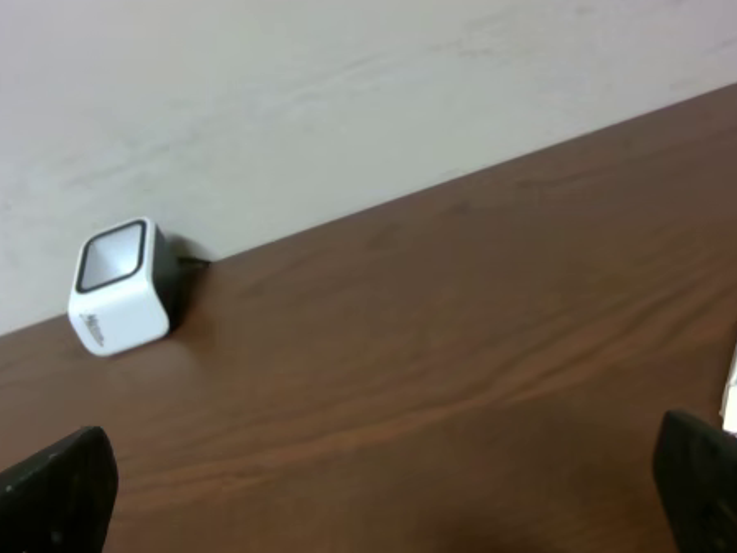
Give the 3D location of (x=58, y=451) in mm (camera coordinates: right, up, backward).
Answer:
(-48, -27, -83)

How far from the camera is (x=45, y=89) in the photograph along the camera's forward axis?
52.0 centimetres

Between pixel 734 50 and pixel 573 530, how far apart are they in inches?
21.39

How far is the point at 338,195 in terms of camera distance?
23.14 inches

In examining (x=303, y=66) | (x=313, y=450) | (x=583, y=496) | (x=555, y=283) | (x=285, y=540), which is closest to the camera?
(x=583, y=496)

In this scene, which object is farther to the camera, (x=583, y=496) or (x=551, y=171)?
(x=551, y=171)

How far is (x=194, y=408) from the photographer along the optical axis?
410 millimetres

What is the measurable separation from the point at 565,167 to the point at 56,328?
1.949ft

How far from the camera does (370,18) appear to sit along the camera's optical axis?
500 mm

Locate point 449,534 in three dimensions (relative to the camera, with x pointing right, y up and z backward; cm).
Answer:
(4.1, -12.8, -26.4)

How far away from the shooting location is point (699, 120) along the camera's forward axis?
1.714 ft

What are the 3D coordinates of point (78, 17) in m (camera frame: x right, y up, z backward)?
(-0.268, 0.239, -0.490)

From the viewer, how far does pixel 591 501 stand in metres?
0.25

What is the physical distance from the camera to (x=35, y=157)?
21.78 inches

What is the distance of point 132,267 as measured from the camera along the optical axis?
1.652ft

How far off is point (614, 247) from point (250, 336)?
1.013 feet

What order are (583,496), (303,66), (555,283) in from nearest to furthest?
(583,496), (555,283), (303,66)

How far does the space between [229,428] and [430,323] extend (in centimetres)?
16.4

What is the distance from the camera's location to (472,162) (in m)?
0.58

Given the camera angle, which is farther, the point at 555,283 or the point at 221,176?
the point at 221,176

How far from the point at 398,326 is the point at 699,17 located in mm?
435

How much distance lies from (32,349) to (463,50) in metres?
0.56

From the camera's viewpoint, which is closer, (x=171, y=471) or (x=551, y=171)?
(x=171, y=471)
